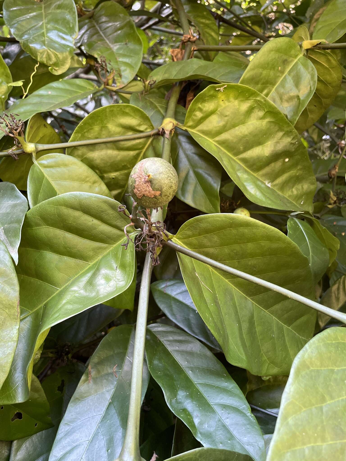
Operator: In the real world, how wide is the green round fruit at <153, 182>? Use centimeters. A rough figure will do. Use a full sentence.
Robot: A gripper closing on the green round fruit at <153, 182> needs an opening of about 4 cm.
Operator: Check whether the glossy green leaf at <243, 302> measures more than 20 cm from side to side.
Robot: No.
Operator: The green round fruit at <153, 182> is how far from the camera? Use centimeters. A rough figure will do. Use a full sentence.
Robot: Measured from the camera, the green round fruit at <153, 182> is 35 cm away.
